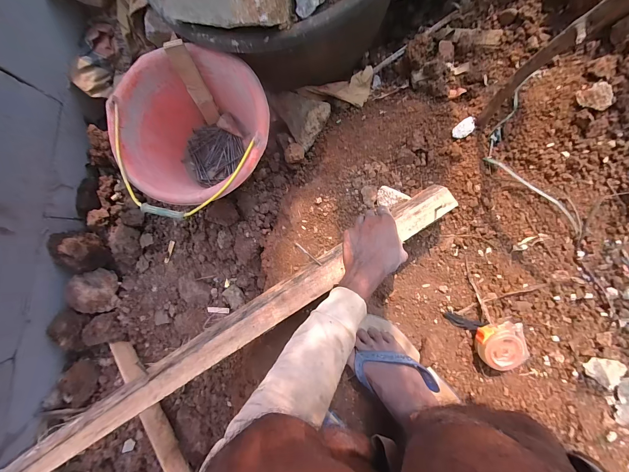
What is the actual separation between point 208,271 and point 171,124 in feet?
1.163

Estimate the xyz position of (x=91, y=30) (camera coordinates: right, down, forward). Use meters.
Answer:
(-0.552, -0.509, 0.702)

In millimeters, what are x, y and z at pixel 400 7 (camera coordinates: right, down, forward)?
(222, -592, 734)

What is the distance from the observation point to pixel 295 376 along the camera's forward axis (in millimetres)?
314

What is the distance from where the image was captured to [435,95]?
0.687 m

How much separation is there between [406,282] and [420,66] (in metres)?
0.538

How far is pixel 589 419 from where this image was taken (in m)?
0.533

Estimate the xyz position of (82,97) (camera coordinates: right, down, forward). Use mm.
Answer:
(-588, -350, 717)

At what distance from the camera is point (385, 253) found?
1.391ft

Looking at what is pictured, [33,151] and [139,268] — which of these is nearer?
[33,151]

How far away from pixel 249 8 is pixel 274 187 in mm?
355

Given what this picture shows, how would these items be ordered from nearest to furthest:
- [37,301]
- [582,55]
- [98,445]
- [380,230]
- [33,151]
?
[380,230] → [582,55] → [33,151] → [37,301] → [98,445]

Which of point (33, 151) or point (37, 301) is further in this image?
point (37, 301)

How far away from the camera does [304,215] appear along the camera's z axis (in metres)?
0.593

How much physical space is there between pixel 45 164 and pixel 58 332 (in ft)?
1.441

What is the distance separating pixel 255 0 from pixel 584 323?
79.6 centimetres

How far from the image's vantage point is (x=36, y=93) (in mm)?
622

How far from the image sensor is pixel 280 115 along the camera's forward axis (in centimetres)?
67.5

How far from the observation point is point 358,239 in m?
0.447

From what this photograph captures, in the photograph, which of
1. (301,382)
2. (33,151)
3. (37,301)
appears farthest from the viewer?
(37,301)

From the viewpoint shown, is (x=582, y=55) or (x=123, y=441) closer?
(x=582, y=55)

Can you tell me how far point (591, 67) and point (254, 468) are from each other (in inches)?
31.43

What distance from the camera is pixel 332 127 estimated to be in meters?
0.683
